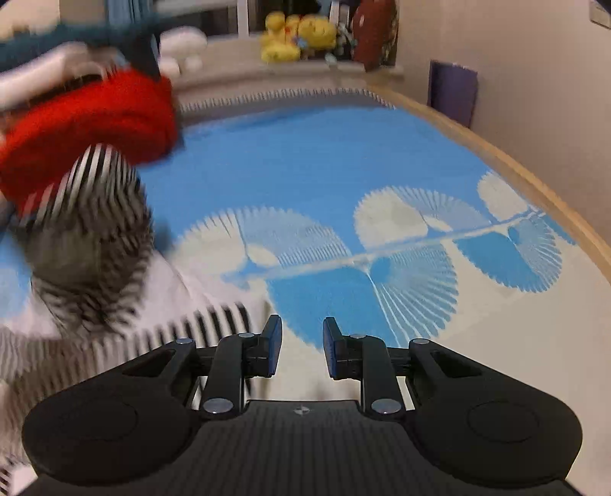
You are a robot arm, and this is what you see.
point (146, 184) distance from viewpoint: 56.0 cm
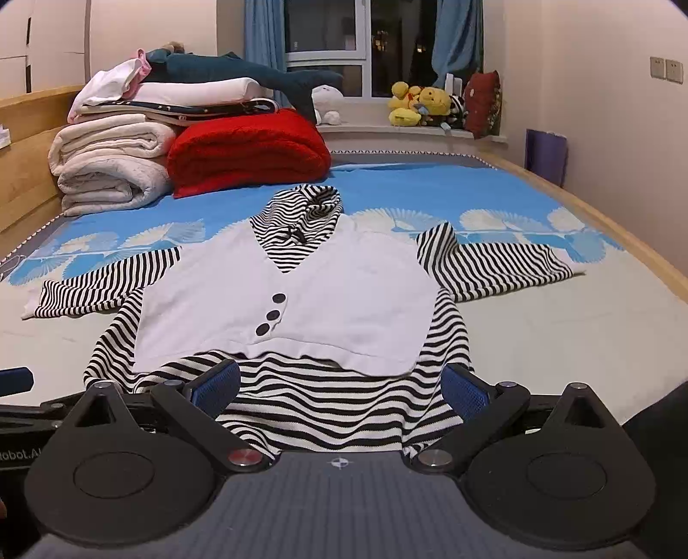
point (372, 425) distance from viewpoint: 29.0 cm
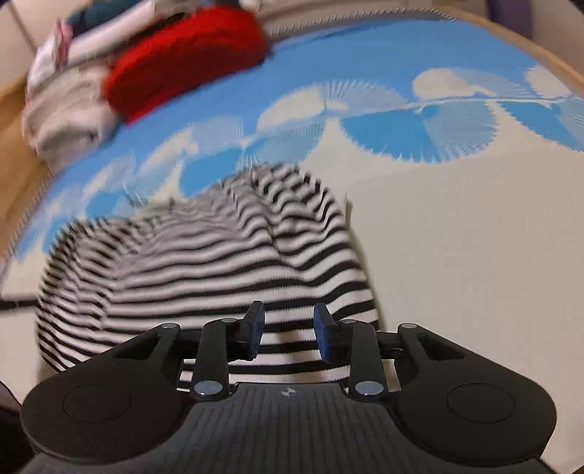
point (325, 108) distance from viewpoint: 43.5 cm
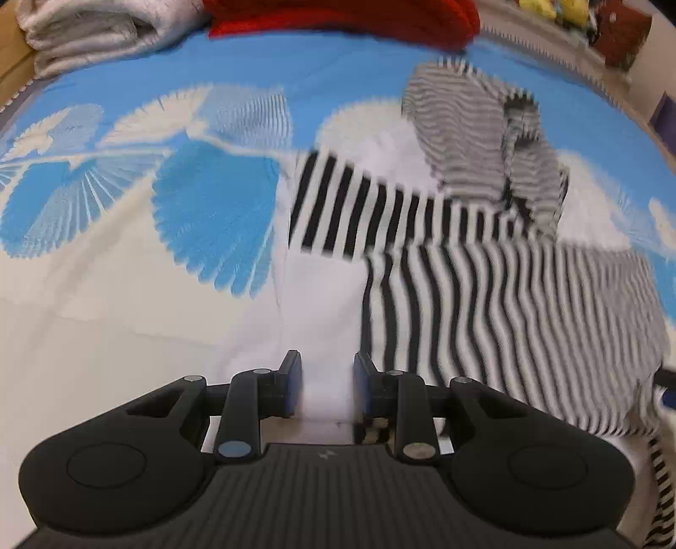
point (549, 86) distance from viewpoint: 52.6 cm
